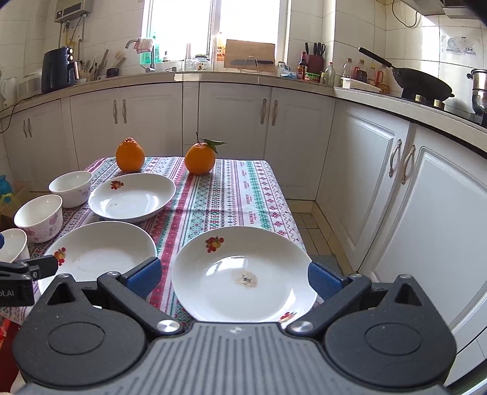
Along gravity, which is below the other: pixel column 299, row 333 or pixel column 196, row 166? pixel column 196, row 166
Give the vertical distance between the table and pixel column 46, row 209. 0.031m
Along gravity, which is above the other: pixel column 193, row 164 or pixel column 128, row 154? pixel column 128, row 154
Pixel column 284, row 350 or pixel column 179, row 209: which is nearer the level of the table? pixel column 179, row 209
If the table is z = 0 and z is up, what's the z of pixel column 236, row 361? 0.186m
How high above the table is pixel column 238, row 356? 0.185m
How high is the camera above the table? 0.238m
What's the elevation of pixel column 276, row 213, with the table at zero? 0.000m
